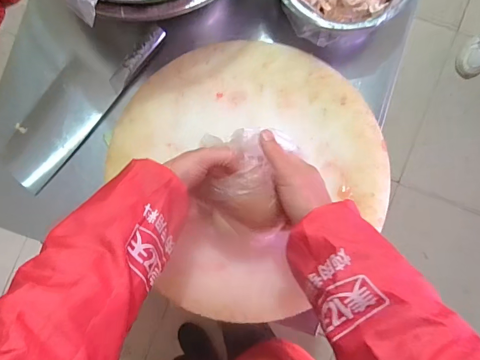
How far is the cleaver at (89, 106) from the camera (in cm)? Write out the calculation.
Edge pixels: (156, 25), (21, 186)
Actual size ≈ 33.5 cm
Size in pixels = √((156 − 21)² + (186 − 25)²) = 210 px
Focal length ≈ 380 px
Distance = focal length × actual size / size in pixels = 380 × 33.5 / 210 = 60.6 cm
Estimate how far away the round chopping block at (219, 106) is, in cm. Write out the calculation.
Edge pixels: (104, 177), (389, 177)
Actual size ≈ 41.2 cm
Size in pixels = 389 − 104 = 285 px
Distance = focal length × actual size / size in pixels = 380 × 41.2 / 285 = 54.9 cm
